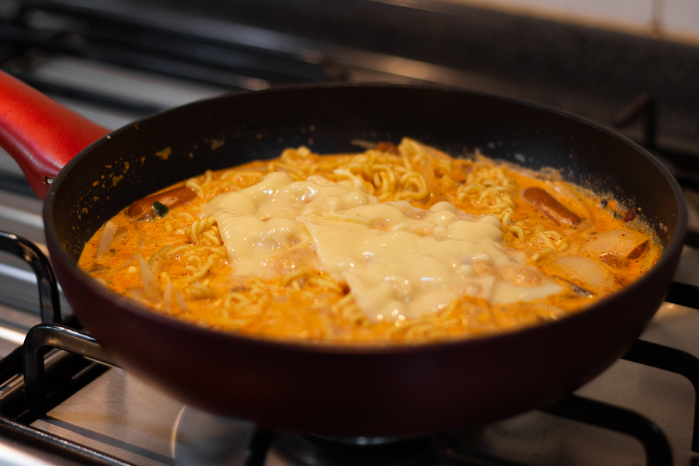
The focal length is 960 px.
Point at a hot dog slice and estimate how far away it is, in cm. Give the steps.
Pixel: (161, 198)
Edge pixels: (126, 213), (193, 191)
Apparent span = √((193 − 126)² + (213 − 191)²) = 71 px
Actual span ≈ 3.7 cm
Distance from the camera = focal length × actual span ÷ apparent span = 960 × 3.7 ÷ 71 = 50.0 cm
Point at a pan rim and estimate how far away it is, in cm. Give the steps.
Pixel: (360, 349)
Edge pixels: (53, 251), (682, 237)
Apparent span = √((682 − 53)² + (251 − 237)²) = 629 px
Actual span ≈ 22.1 cm
Distance from the camera = focal length × actual span ÷ apparent span = 960 × 22.1 ÷ 629 = 33.7 cm
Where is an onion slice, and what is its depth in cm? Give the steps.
Pixel: (616, 244)
Edge pixels: (580, 246), (647, 242)
Apparent span = √((647 − 580)² + (246 − 242)²) = 67 px
Actual span ≈ 3.2 cm
Distance from the camera = focal length × actual span ÷ apparent span = 960 × 3.2 ÷ 67 = 45.9 cm
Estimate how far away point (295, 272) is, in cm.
42.5
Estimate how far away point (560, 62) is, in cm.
67.2
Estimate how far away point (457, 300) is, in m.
0.40
